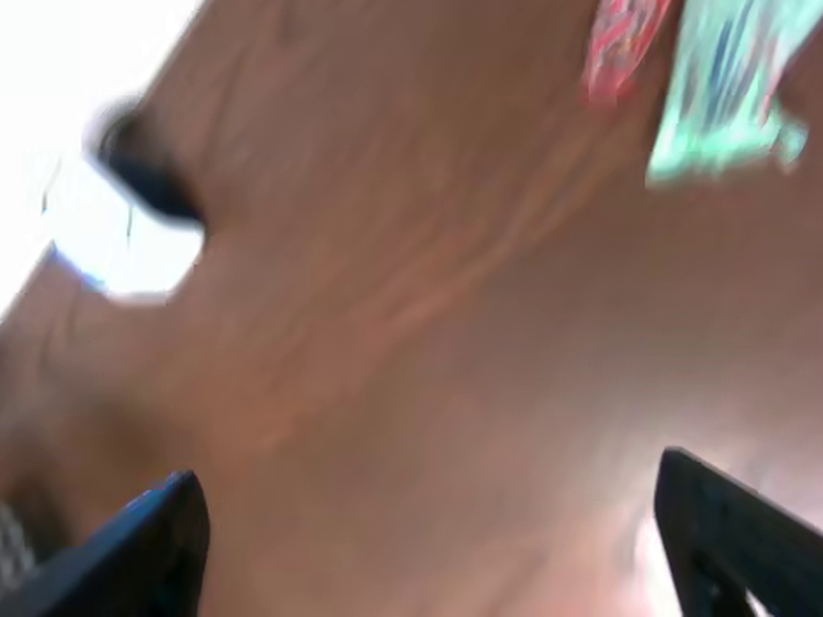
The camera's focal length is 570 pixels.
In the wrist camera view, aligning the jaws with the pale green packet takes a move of 16 centimetres right and 8 centimetres up.
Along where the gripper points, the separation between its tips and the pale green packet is 24 centimetres.
